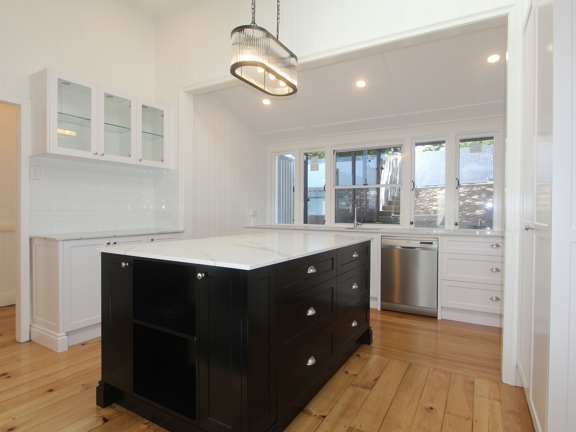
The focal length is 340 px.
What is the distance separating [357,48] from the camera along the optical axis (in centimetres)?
259

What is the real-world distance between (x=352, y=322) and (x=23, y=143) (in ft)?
9.61

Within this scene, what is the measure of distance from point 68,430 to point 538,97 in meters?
2.78

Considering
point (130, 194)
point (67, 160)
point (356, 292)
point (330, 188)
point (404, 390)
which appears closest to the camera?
point (404, 390)

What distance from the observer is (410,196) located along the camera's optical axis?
407cm

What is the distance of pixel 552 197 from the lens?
1.38 metres

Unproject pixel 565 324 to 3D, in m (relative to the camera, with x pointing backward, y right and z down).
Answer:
(-1.35, 1.07, 0.42)

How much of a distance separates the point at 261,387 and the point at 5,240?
3.78m

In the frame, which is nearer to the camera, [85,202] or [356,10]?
[356,10]

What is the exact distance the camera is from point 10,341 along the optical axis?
2.66 m

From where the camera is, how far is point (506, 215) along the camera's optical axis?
217 centimetres

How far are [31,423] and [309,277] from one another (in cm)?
156

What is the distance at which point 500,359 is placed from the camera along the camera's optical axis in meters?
2.49

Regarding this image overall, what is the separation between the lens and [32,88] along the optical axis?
274cm

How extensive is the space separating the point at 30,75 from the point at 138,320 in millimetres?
2426

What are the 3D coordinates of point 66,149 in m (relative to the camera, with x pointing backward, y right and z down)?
(-2.72, -1.81, -0.54)

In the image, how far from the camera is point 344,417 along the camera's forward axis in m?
1.76

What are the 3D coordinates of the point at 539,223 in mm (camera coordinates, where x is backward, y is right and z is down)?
(-1600, 1151, 34)

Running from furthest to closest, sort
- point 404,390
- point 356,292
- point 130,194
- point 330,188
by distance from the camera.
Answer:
1. point 330,188
2. point 130,194
3. point 356,292
4. point 404,390

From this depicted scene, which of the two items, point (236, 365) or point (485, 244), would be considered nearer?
point (236, 365)

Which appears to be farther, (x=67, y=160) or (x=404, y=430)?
(x=67, y=160)

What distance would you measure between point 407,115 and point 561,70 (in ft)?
8.33

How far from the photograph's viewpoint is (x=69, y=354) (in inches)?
96.9
